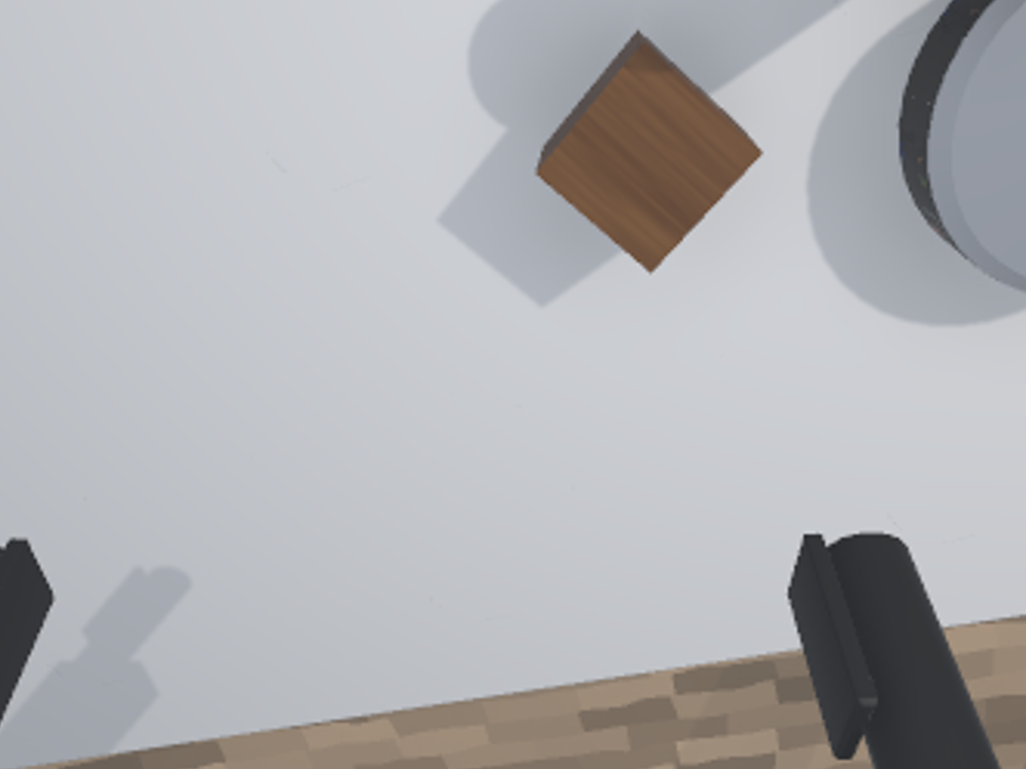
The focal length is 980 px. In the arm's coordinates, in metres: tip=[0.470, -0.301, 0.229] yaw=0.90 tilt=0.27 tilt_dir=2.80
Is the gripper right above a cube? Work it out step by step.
Cube: pixel (647, 152)
Where the gripper would land: (526, 197)
Error right in the image ≈ 0.031 m
Error up in the image ≈ 0.018 m
Image right, in the arm's axes = (cos(yaw), sin(yaw)) = (cos(0.90), sin(0.90)) = (0.622, 0.783)
Image up, in the arm's axes = (-sin(yaw), cos(yaw)) = (-0.783, 0.622)
Move = error right × image right + error up × image up = 0.031 × (0.622, 0.783) + 0.018 × (-0.783, 0.622) = (0.005, 0.035) m
New position = tip + move = (0.470, -0.301) + (0.005, 0.035) = (0.475, -0.266) m
Distance to move = √(0.005² + 0.035²) = 0.035 m
Lined up (within 0.02 m)? 0.035 ≥ 0.02, so no
